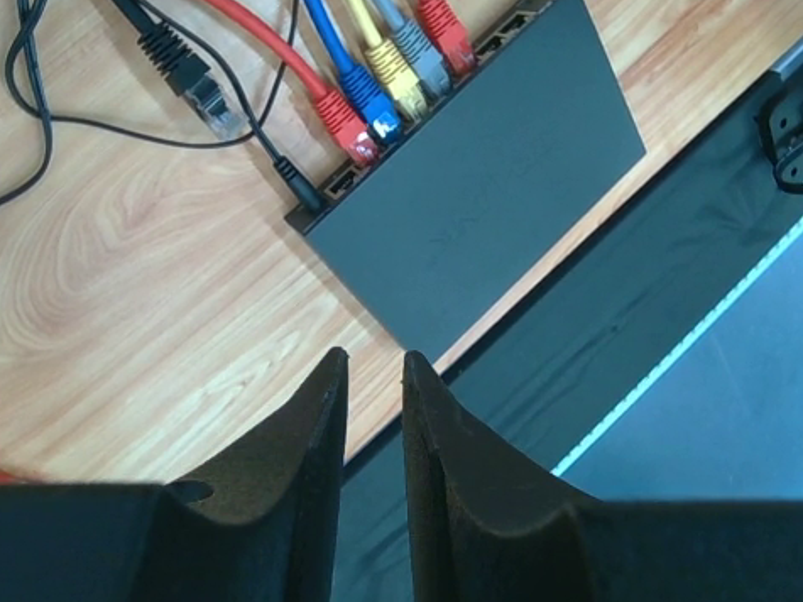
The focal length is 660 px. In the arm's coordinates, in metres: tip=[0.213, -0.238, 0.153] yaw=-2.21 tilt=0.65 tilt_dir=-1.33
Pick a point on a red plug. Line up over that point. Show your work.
Red plug: pixel (443, 27)
Spot straight below the gripper: (222, 204)
Gap right in the image ~ 0.091 m
Gap up in the image ~ 0.068 m
Image right, in the arm's axes = (cos(yaw), sin(yaw)) = (cos(-2.21), sin(-2.21)) = (-0.597, -0.803)
Image up, in the arm's axes = (-sin(yaw), cos(yaw)) = (0.803, -0.597)
Move = gap right * image right + gap up * image up = 0.091 * (-0.597, -0.803) + 0.068 * (0.803, -0.597) = (0.000, -0.114) m
Goal = tip + move = (0.213, -0.238) + (0.000, -0.114) = (0.213, -0.352) m
Length of the move = sqrt(0.000**2 + (-0.114)**2) = 0.114 m
Already lined up (within 0.02 m)? 0.114 >= 0.02, so no
